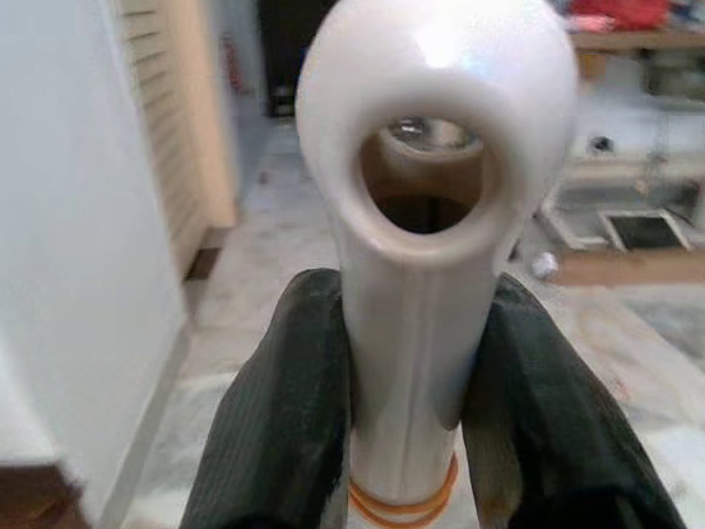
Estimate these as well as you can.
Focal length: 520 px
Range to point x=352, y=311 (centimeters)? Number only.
7.1

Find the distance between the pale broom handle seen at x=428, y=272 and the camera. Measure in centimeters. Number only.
6.1

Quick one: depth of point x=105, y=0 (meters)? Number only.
0.957

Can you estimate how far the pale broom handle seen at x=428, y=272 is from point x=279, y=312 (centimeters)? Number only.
2.8

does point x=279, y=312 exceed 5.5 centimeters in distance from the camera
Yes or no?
Yes.

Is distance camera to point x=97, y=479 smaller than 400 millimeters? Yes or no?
No.

